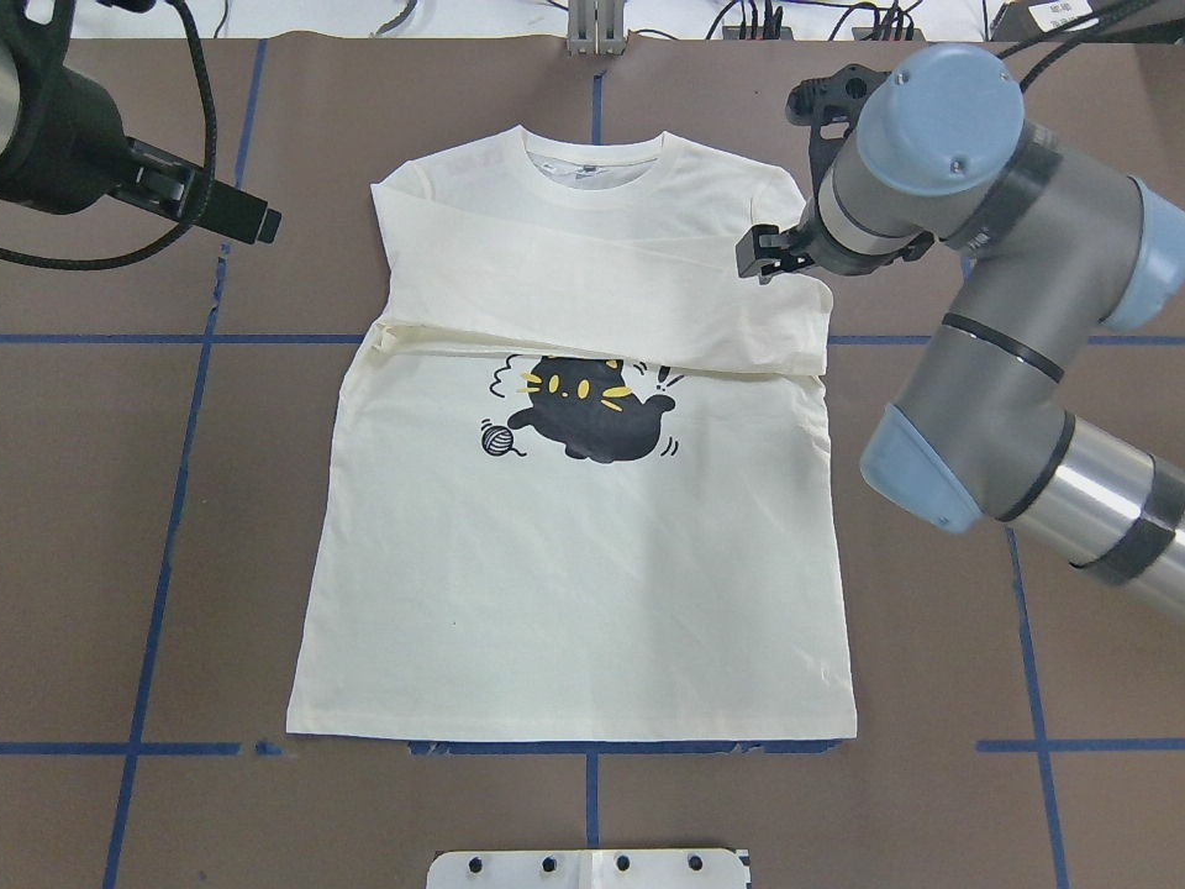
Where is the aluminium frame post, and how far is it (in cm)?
(595, 27), 99.1 cm
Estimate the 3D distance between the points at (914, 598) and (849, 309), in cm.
30.7
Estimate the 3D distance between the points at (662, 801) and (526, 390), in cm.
40.7
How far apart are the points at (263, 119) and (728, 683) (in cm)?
80.2
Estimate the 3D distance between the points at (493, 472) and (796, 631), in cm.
32.6
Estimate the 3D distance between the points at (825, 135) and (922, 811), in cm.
55.9
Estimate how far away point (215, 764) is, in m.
0.747
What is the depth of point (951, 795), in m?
0.746
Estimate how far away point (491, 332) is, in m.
0.890
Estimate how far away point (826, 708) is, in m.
0.764
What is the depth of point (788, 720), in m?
0.765
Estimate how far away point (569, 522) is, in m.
0.828
